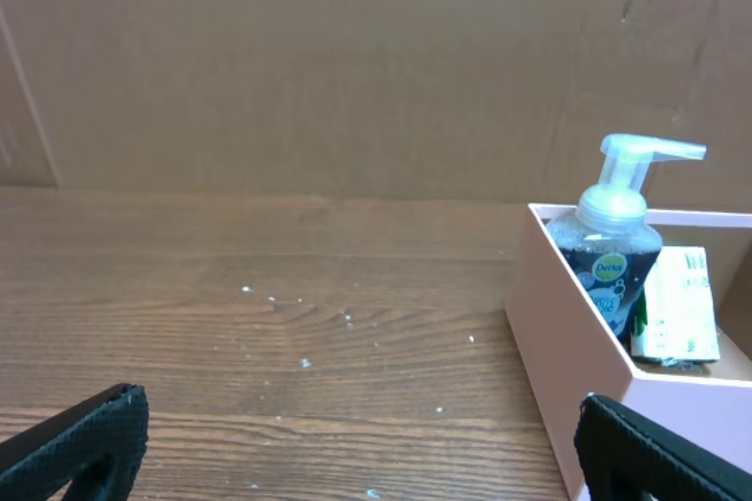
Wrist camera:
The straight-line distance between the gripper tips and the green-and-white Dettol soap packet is 33.5 cm.
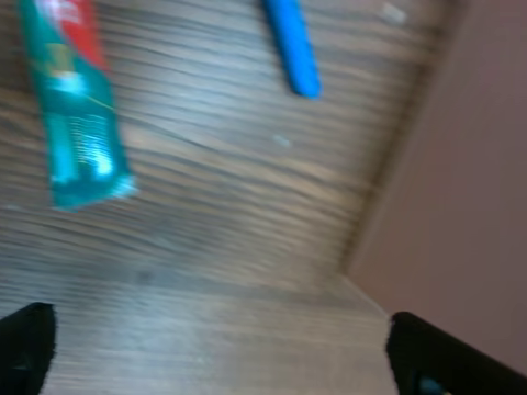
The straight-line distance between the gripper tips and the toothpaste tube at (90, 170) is 8.7 cm.
